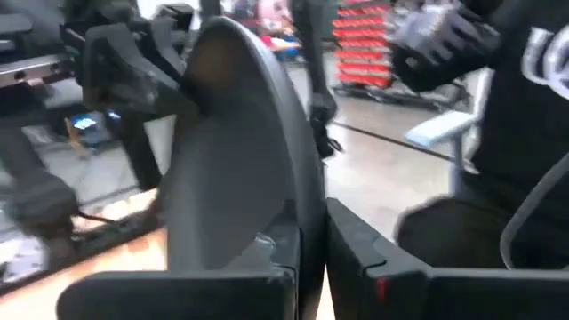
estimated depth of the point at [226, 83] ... 15.4 centimeters
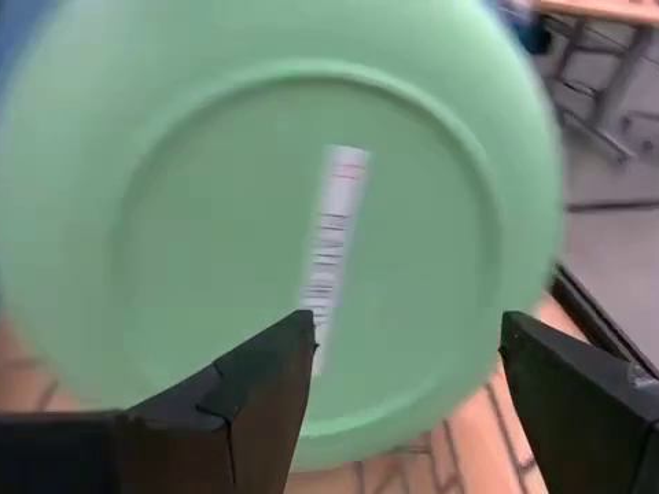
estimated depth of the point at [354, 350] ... 18.8 centimeters
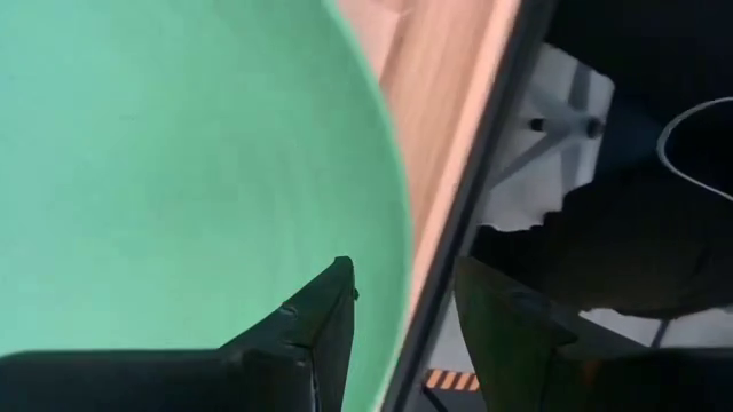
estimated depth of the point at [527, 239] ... 64.3 centimeters
